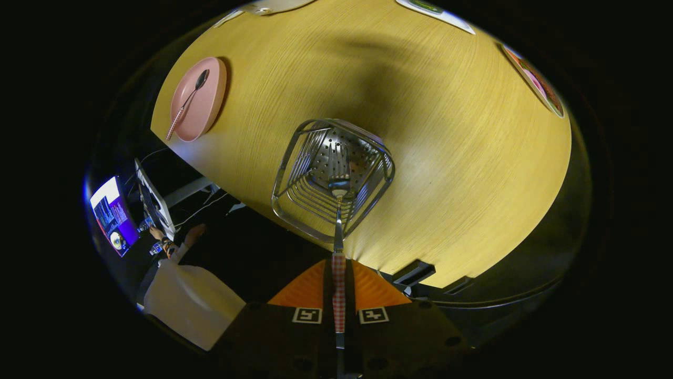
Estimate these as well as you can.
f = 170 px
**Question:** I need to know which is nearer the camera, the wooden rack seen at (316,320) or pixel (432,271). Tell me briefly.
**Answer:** I can't see the wooden rack here.

